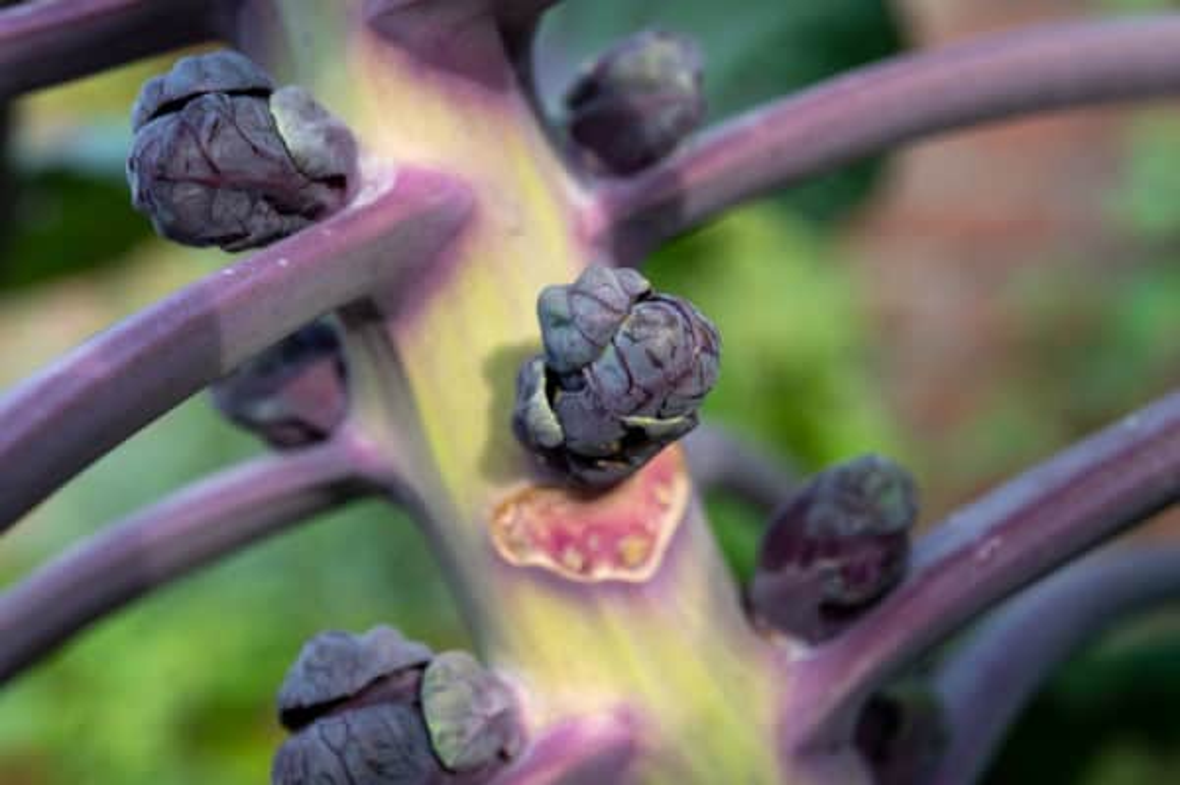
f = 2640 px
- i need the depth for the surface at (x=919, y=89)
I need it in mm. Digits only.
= 337
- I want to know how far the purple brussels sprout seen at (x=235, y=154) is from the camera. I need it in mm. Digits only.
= 291
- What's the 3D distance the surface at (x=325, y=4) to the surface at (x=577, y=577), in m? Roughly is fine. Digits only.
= 0.07
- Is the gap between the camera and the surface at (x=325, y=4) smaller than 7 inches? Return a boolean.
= False
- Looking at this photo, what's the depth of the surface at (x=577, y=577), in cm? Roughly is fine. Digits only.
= 31
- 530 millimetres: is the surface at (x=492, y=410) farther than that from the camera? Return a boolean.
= False
